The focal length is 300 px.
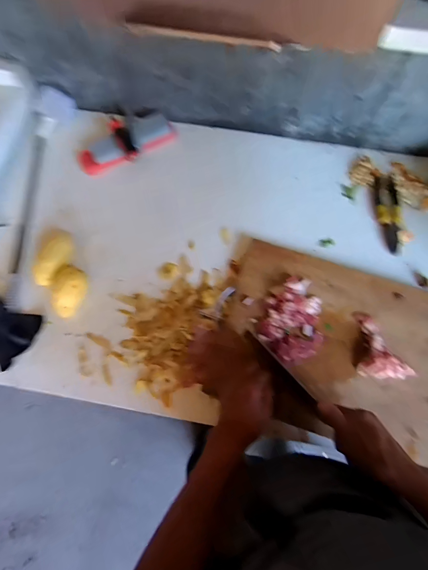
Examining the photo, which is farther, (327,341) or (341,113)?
(341,113)

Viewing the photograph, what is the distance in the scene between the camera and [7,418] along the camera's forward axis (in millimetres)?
1409

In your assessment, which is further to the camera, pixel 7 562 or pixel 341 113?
pixel 7 562

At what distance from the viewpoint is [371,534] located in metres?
0.285

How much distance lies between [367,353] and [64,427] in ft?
4.466

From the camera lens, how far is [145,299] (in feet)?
2.069

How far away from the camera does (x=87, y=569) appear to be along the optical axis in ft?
3.872

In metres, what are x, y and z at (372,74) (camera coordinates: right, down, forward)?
(0.314, -0.418, 0.588)

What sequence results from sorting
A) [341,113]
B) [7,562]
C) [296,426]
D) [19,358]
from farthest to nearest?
[7,562], [341,113], [19,358], [296,426]

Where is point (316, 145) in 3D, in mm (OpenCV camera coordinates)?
(266, -363, 770)

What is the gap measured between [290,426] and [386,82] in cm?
69.1

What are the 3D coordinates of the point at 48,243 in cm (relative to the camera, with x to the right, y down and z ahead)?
(-37.2, -9.4, 67.4)

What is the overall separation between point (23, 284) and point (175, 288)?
314 mm

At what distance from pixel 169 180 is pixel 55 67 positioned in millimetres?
363

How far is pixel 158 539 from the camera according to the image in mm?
375

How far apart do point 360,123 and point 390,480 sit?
72.2 cm

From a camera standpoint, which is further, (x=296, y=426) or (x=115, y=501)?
(x=115, y=501)

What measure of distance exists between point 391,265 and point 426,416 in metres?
0.308

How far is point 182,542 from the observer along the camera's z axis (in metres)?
0.377

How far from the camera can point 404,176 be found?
73.4 centimetres

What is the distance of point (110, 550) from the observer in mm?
1195

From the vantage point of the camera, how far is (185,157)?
73.6 centimetres

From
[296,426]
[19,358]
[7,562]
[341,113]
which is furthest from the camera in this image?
[7,562]
